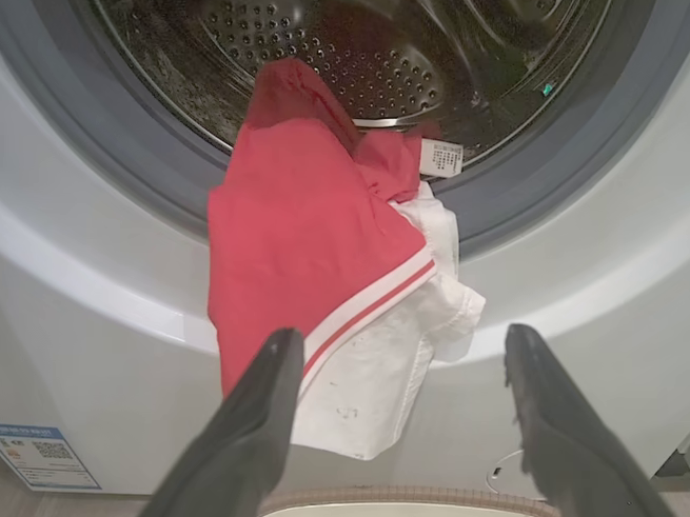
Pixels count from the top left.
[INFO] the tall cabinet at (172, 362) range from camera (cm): Not in view
